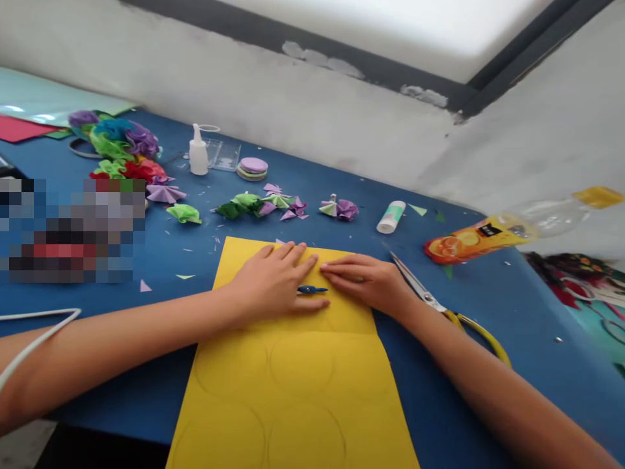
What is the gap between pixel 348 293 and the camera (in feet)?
0.944

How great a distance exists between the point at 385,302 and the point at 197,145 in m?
0.392

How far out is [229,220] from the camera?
0.993ft

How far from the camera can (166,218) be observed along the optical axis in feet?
0.858

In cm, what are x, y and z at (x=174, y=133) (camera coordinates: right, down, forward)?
(-29.6, -28.5, 38.8)

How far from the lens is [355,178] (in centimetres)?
52.9

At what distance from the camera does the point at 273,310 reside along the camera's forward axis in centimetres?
21.7

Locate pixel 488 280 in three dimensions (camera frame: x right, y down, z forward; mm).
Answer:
(318, 113, 466)

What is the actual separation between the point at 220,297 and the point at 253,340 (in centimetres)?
7.8

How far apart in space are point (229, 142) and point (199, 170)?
15.6 cm

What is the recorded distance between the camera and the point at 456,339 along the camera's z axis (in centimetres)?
25.9

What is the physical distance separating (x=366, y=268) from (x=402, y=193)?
37.9 cm

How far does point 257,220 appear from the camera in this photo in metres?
0.327

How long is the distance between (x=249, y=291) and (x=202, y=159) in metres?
0.300

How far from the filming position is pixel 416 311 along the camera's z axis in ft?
0.860

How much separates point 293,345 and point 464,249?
12.75 inches

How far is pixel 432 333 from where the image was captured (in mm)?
260

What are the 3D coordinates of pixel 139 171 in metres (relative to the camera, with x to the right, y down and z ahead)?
(-0.256, -0.123, 0.258)
